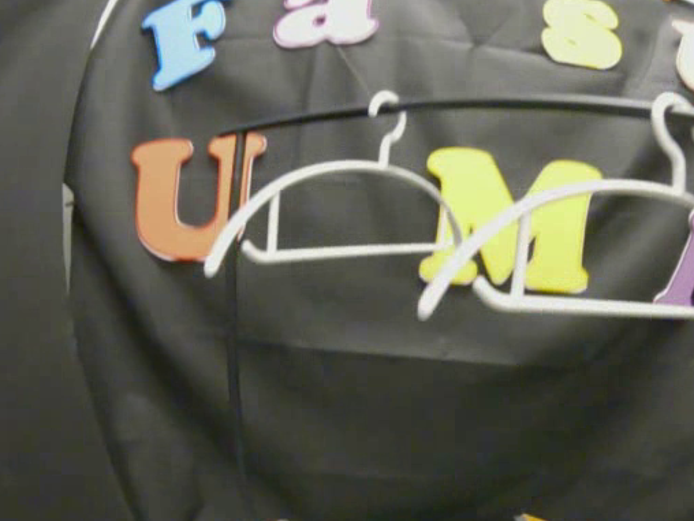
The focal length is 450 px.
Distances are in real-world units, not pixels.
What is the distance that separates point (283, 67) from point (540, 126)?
506mm

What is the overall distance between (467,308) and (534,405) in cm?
28.2

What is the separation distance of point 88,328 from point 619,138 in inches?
46.87

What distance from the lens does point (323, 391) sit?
2.764ft

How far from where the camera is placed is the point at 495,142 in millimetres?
758

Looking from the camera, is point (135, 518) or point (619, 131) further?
point (135, 518)

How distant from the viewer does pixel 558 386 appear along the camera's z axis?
77.7cm

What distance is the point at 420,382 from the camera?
0.811 meters

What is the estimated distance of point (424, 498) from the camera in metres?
0.868

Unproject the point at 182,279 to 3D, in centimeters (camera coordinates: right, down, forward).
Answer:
(-33.6, 3.2, 85.0)

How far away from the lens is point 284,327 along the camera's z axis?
2.729 feet

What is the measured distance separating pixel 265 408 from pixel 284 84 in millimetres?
750

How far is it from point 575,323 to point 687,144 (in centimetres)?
52.0

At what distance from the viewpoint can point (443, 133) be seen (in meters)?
0.770

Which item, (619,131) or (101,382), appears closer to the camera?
(619,131)

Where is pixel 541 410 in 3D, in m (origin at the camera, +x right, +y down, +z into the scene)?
(0.401, 0.343, 0.785)

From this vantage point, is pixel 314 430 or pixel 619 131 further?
pixel 314 430

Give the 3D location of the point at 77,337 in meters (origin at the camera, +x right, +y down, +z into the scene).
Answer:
(-0.610, 0.156, 0.834)

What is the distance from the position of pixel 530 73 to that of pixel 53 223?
989mm

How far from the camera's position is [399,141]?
783 millimetres

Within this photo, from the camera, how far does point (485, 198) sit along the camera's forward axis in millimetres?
762
